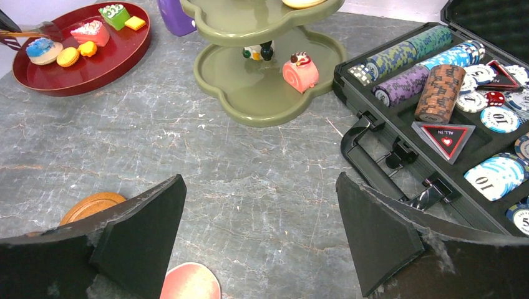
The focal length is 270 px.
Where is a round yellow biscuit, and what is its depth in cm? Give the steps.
Pixel: (68, 55)
Edge pixels: (59, 65), (76, 48)
Apparent size = sqrt((76 - 59)^2 + (65 - 48)^2) = 24 px
True size ≈ 5.0 cm
Depth = focal length * true size / apparent size = 270 * 5.0 / 24 = 56.2 cm
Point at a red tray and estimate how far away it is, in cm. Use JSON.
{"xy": [57, 81], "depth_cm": 55.6}
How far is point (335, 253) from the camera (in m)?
0.32
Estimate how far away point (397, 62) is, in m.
0.39
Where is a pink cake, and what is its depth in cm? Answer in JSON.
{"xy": [92, 32], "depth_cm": 57.8}
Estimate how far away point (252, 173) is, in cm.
39.1
